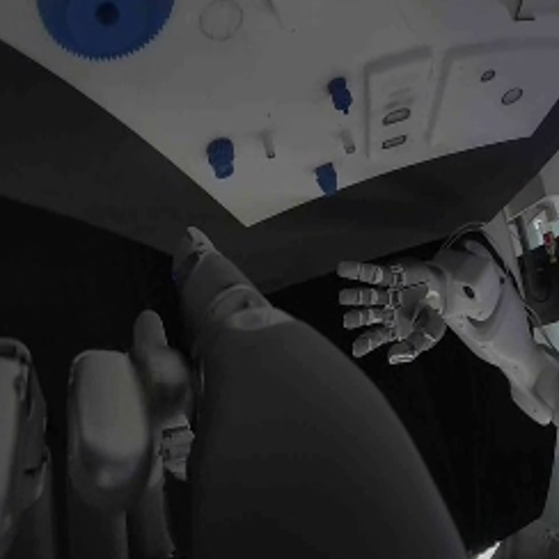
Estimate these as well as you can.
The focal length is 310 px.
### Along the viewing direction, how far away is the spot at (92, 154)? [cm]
Estimated at 20.6 centimeters.

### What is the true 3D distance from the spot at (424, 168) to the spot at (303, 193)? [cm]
Estimated: 16.4 centimeters.

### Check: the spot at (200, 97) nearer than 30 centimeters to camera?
Yes.

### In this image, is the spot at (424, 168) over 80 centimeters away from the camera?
No.

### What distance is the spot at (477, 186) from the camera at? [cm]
Maybe 46.2 centimeters.

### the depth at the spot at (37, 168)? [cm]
It's roughly 18.8 centimeters from the lens.

